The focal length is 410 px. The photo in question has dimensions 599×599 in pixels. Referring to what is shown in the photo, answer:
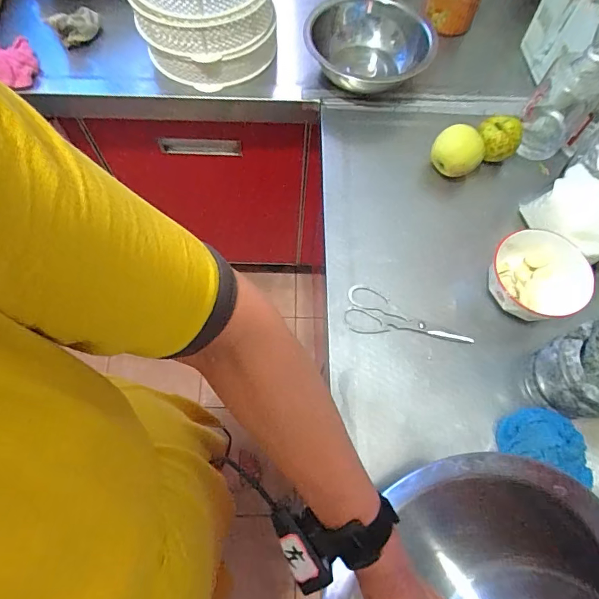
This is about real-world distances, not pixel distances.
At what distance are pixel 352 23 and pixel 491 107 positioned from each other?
0.946 ft

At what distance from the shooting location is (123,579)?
0.764ft

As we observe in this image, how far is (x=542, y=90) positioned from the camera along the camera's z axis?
1.955 ft

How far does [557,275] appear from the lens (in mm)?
552

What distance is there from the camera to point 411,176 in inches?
26.35

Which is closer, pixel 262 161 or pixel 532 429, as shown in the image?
pixel 532 429

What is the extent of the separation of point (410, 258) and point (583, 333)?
233 mm

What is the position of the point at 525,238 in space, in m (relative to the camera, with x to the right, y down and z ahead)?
(0.309, -0.083, 0.559)

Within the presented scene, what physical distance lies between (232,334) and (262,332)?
21 millimetres

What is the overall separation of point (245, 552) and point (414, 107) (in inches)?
43.87

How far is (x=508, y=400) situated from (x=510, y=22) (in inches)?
29.04

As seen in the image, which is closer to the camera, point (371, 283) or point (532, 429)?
point (532, 429)

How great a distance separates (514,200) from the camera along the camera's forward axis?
651 millimetres

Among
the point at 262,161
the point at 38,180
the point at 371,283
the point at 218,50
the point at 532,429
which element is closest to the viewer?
the point at 38,180

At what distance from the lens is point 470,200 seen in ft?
2.168

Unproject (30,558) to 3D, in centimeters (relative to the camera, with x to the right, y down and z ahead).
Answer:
(-11.6, 11.2, 17.7)

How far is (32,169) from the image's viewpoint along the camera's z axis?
0.160m

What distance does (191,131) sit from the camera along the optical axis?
782mm

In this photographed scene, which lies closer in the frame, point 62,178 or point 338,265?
point 62,178

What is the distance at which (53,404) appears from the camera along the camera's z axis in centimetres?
19.7

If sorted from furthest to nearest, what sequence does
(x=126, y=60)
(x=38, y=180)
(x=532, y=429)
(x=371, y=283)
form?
(x=126, y=60) > (x=371, y=283) > (x=532, y=429) > (x=38, y=180)

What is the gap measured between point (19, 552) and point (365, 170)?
2.136 ft

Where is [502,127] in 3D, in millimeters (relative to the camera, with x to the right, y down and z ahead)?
(310, -263, 626)
